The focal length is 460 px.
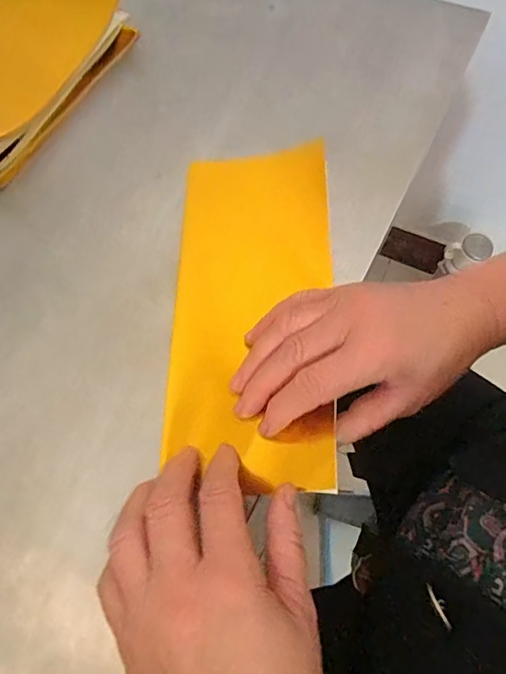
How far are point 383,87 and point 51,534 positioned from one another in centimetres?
41.6

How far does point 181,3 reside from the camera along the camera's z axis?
1.451ft

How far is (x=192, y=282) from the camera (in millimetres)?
323

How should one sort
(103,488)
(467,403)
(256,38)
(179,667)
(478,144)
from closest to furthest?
(179,667), (103,488), (256,38), (467,403), (478,144)

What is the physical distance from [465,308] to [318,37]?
311 millimetres

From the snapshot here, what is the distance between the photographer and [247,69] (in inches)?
16.10

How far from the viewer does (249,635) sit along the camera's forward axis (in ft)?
0.623

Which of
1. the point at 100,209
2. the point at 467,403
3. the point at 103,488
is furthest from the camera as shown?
the point at 467,403

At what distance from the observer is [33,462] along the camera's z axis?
0.929ft

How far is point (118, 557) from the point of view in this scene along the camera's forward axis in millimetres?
217

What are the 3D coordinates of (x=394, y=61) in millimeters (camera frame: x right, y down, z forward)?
(123, -239, 398)

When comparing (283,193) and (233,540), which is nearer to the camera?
(233,540)

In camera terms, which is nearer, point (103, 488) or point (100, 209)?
point (103, 488)

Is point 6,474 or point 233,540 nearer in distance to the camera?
point 233,540

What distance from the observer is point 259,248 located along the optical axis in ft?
1.085

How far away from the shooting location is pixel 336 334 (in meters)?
0.254

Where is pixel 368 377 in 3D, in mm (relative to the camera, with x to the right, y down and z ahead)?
(62, 22, 247)

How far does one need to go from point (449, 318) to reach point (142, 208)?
23.5 centimetres

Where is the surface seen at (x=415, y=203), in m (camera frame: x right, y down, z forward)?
(0.358, -0.295, 1.011)

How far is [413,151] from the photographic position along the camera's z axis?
0.357m

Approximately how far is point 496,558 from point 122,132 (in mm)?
397

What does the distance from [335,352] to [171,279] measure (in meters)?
0.135
